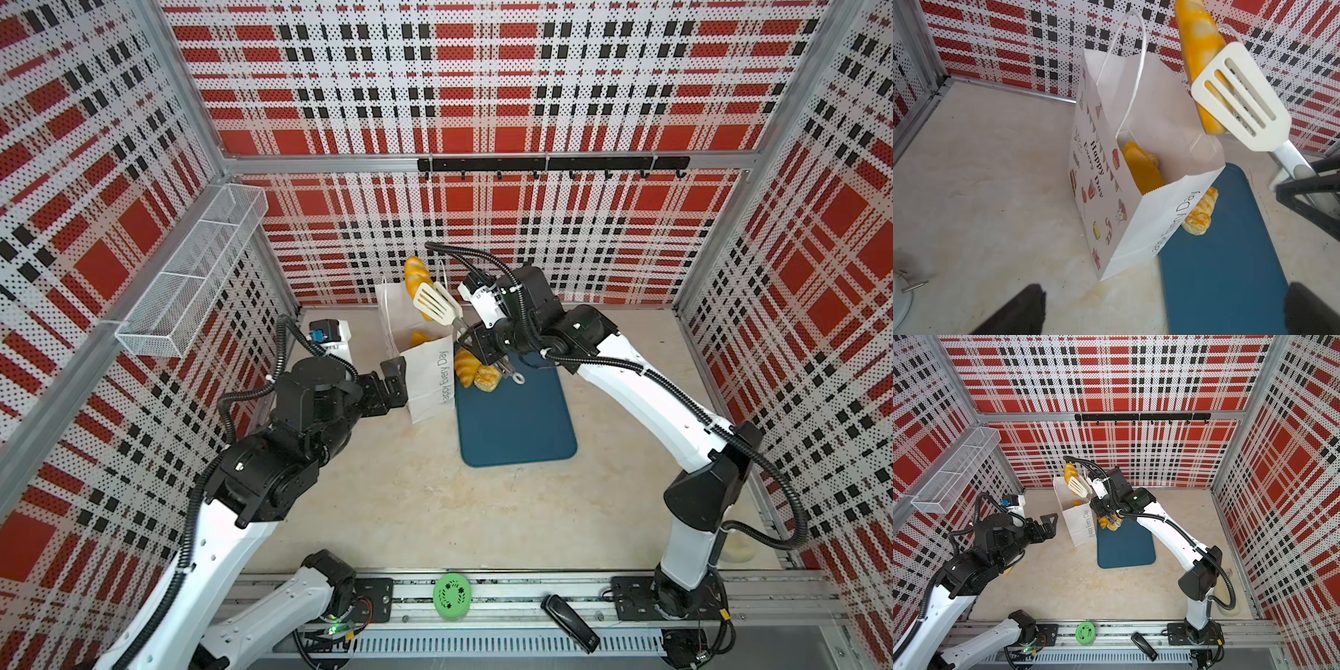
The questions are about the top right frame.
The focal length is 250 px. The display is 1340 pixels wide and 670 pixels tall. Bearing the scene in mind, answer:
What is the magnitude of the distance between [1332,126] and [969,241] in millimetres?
991

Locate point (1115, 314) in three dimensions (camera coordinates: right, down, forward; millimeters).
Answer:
(3, 220, 416)

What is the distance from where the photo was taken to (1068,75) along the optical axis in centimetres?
65.5

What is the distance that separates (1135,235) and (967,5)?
543 mm

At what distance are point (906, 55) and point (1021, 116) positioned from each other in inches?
9.18

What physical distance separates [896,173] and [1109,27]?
46.1cm

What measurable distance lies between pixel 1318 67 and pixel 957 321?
877 mm

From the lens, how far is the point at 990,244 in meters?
0.45

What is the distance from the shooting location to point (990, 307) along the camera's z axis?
0.41 meters

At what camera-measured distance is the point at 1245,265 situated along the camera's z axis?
1.567ft

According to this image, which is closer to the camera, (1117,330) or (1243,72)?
(1243,72)

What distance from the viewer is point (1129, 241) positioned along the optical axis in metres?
0.32

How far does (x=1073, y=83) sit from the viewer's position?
2.217 feet

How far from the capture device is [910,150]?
0.53m

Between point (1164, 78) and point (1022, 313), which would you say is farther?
point (1164, 78)

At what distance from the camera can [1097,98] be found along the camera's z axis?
29.0cm

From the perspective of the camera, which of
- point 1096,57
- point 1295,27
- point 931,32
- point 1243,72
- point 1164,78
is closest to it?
point 1243,72

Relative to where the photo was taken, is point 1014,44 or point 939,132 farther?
point 1014,44

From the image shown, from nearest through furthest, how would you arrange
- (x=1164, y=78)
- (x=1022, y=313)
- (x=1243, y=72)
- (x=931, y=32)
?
(x=1022, y=313), (x=1243, y=72), (x=1164, y=78), (x=931, y=32)

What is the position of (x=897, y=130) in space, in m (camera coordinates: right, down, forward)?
(-0.424, -0.072, 0.588)

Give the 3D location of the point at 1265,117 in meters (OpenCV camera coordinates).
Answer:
(0.125, -0.039, 0.186)

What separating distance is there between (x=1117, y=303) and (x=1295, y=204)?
1.091ft

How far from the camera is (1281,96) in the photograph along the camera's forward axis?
0.64 meters
